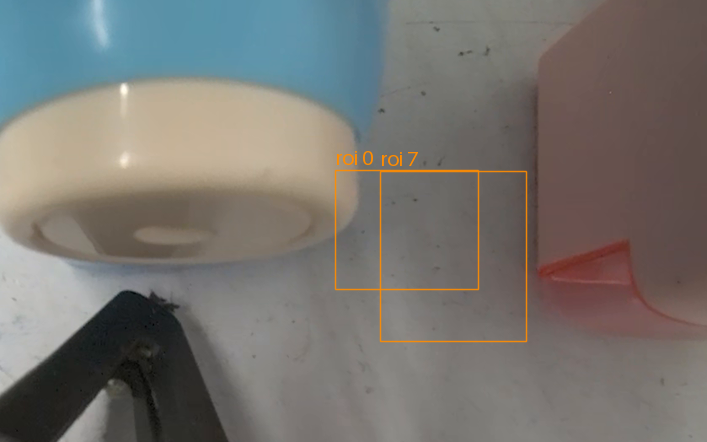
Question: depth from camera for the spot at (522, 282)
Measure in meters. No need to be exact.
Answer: Roughly 0.15 meters

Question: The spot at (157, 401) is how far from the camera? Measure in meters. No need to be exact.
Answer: Roughly 0.10 meters

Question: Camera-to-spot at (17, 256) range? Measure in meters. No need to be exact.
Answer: Roughly 0.12 meters

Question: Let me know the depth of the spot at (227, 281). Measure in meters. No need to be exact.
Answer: Roughly 0.13 meters

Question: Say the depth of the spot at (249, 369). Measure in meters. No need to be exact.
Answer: Roughly 0.13 meters

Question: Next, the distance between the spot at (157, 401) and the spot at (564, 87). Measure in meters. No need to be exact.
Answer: Roughly 0.11 meters

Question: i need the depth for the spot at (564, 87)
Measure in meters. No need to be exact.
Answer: Roughly 0.15 meters

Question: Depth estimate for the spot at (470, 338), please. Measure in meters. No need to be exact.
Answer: Roughly 0.14 meters

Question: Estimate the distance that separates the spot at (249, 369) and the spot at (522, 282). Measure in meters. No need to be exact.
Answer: Roughly 0.07 meters

